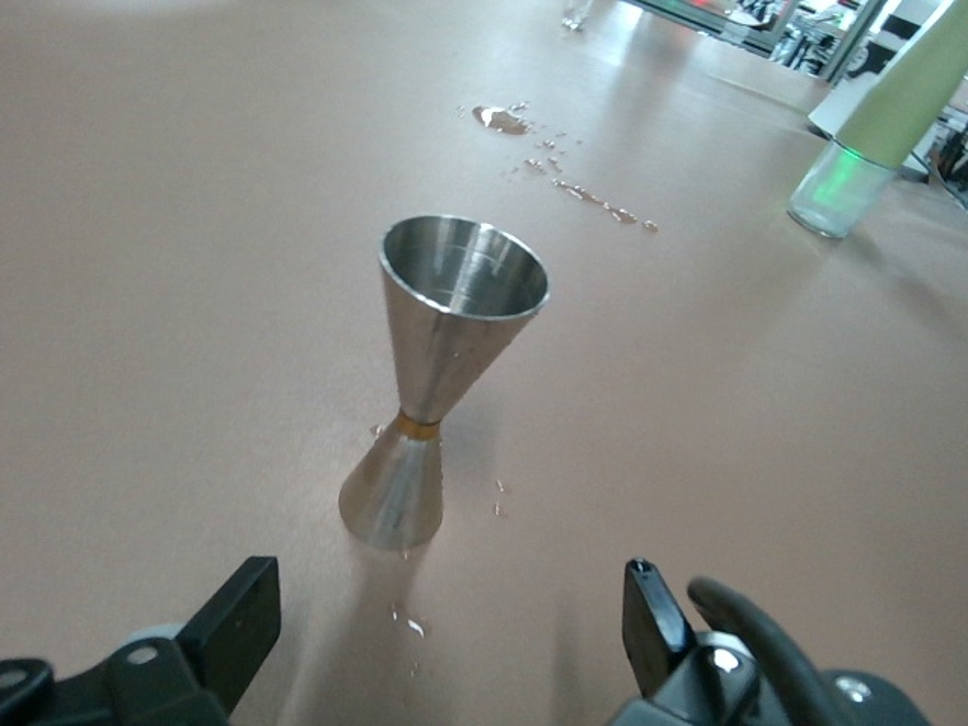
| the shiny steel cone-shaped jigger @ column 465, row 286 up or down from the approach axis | up |
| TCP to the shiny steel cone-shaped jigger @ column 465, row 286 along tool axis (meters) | 0.020 |
